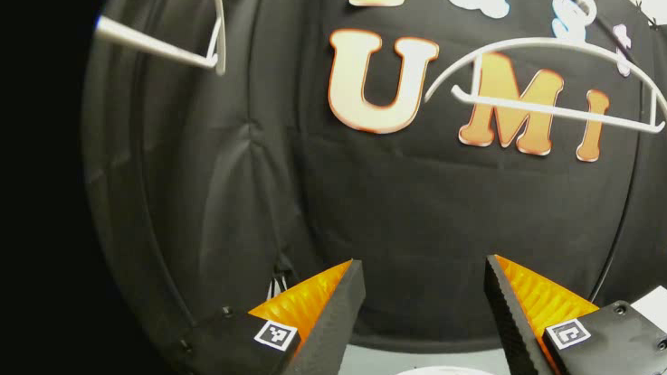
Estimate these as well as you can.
- Estimate how far the spot at pixel (x=416, y=55) lies from the spot at pixel (x=490, y=73) in the physical scene. No need to be exact. Write numbers in words.
- nine inches
- how far is the spot at pixel (x=586, y=151) from the spot at pixel (x=551, y=243) in real life
No need to be exact. Write numbers in words.
- fourteen inches
- Work out how far the spot at pixel (x=650, y=163) is from the spot at pixel (x=553, y=114). No need to be exact. Write numbers in words.
- nineteen inches
